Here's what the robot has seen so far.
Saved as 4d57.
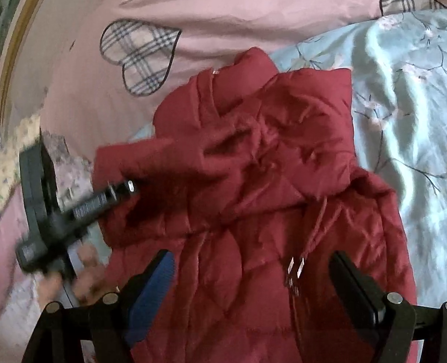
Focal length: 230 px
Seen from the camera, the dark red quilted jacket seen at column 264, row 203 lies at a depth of 22 centimeters.
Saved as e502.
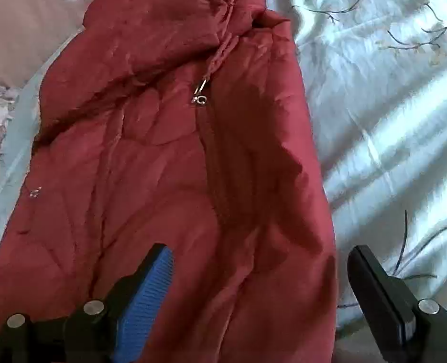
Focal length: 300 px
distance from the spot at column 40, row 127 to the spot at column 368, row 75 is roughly 50 centimeters
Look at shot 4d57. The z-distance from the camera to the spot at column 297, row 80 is 25 centimeters.
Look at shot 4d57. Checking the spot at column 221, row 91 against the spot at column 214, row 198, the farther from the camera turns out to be the spot at column 221, row 91.
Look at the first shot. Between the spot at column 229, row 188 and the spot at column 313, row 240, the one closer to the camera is the spot at column 313, row 240.
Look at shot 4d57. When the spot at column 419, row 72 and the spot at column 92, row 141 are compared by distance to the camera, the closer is the spot at column 419, row 72.
